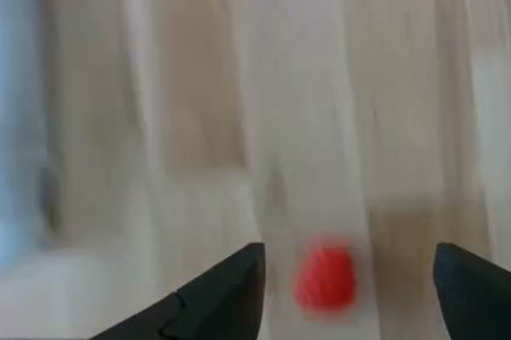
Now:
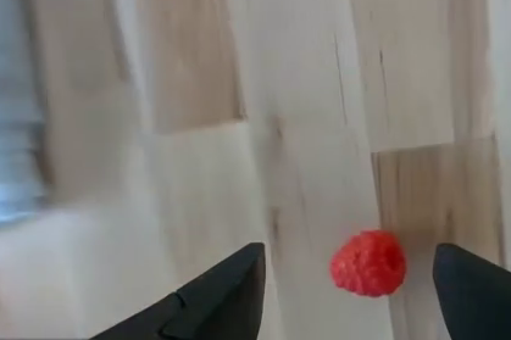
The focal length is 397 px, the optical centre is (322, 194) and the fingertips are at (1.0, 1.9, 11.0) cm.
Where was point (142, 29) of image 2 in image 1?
[156, 86]
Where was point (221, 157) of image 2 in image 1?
[222, 203]
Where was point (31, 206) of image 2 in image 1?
[33, 248]
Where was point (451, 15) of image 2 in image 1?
[440, 81]
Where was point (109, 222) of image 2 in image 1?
[106, 264]
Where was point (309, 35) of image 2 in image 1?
[309, 94]
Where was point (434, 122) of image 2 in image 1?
[425, 176]
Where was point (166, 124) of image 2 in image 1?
[172, 170]
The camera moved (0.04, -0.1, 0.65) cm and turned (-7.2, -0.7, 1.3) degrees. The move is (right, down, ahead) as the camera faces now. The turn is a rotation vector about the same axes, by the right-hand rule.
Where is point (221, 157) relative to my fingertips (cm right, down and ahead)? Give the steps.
In image 1: (222, 203)
Lens distortion: small
Without the rotation = (222, 203) rotated by (7.2, 0.7, -1.3) degrees = (226, 155)
Parallax in x = 226 - 221 = 5 px, too small to triangulate
Depth ≈ 15.3 cm
Right of the camera = (x - centre x) · depth / focal length = (221 - 322) · 15.3 / 397 = -3.9 cm
Down from the camera = (y - centre y) · depth / focal length = (157 - 194) · 15.3 / 397 = -1.4 cm
From the fingertips = (right, down, depth) - fingertips = (-3.9, -1.4, 15.3) - (1.0, 1.9, 11.0) = (-4.9, -3.3, 4.3) cm
If I closed now, would that point be between the fingertips? no
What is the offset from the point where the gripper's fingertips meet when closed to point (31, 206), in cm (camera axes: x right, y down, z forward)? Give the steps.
In image 1: (33, 248)
Lens distortion: small
Without the rotation = (33, 248) rotated by (7.2, 0.7, -1.3) degrees = (44, 204)
Parallax in x = 44 - 31 = 13 px
Pixels from centre = 44 - 322 = -278 px
Depth = (focal length · move right - pixels from centre · move ahead) / parallax = (397 · 0.04 - (-278) · 0.65) / 13 = (15.88 - (-180.7)) / 13 = 196.58 / 13 = 15.1 cm
Right of the camera ≈ -11.2 cm
Down from the camera ≈ 0.5 cm
From the fingertips = (right, down, depth) - fingertips = (-11.2, 0.5, 15.1) - (1.0, 1.9, 11.0) = (-12.2, -1.4, 4.1) cm
If I closed now, would that point be between the fingertips? no
